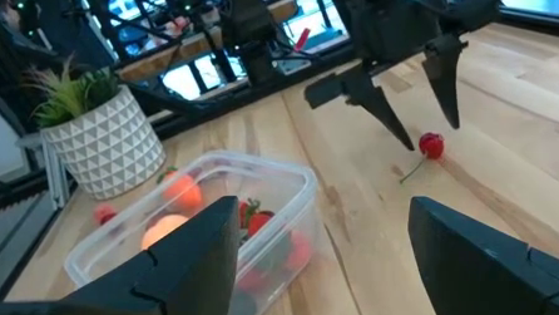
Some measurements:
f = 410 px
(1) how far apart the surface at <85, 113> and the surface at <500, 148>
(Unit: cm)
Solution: Approx. 51.6 centimeters.
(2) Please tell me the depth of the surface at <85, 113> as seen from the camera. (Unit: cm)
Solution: Approx. 56.8 centimeters.
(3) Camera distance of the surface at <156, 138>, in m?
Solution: Approx. 0.639 meters.
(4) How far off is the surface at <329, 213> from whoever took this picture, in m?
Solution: Approx. 0.378 meters.
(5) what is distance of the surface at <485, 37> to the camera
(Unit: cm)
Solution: Approx. 59.1 centimeters.
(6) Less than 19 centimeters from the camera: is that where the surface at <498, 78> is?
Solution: No.
